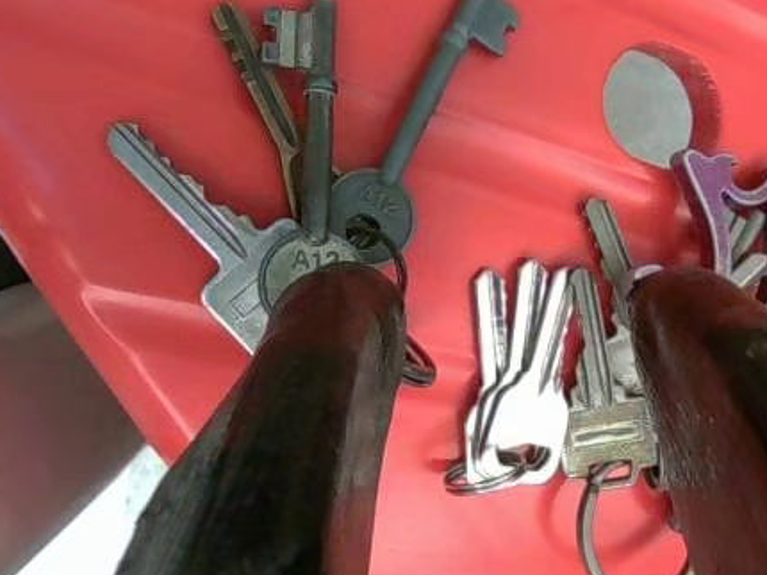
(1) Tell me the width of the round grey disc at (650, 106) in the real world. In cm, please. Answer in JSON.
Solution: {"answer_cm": 2.5}
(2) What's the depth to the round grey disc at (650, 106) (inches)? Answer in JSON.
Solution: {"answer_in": 6.3}
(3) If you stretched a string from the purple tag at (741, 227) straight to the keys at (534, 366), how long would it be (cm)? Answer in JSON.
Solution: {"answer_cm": 6.0}
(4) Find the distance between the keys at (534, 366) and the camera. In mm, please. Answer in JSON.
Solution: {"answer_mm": 149}
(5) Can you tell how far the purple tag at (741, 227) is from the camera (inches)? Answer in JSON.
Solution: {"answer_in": 6.6}
